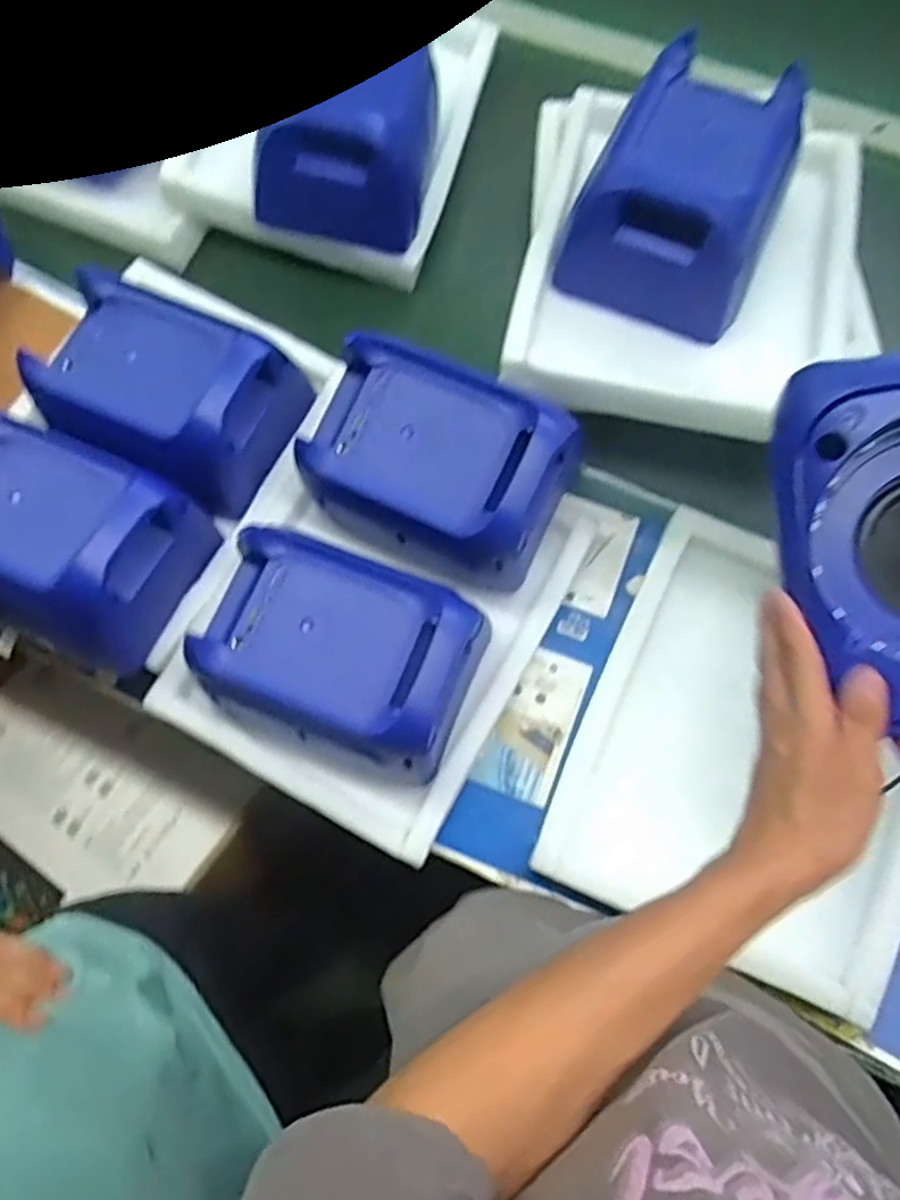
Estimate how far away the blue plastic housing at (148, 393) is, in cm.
70.9
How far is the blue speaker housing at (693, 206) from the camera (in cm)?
66.4
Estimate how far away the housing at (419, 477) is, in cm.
66.0
